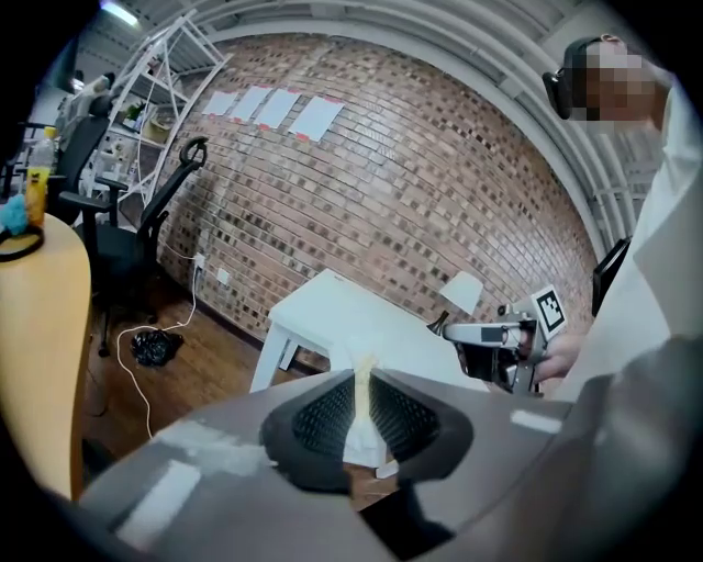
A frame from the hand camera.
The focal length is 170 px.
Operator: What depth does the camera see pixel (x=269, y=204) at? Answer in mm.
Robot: It's about 845 millimeters away.
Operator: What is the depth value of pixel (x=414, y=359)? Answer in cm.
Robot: Its depth is about 45.4 centimeters.
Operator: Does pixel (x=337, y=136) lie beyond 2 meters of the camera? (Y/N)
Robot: N
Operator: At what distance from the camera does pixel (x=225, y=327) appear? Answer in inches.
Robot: Its depth is about 40.8 inches.
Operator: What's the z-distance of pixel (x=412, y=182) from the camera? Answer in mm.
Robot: Approximately 796 millimeters.
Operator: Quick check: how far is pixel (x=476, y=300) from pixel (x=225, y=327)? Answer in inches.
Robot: Roughly 64.2 inches.
